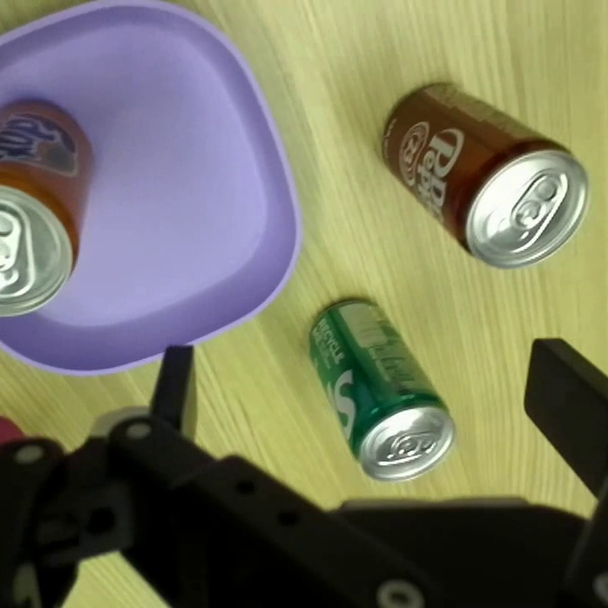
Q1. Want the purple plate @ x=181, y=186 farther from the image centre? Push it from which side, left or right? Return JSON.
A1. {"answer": "right"}

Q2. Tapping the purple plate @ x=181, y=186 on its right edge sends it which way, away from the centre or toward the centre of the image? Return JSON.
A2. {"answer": "away from the centre"}

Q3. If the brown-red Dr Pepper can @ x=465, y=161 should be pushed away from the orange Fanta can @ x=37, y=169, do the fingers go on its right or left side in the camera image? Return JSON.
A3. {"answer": "left"}

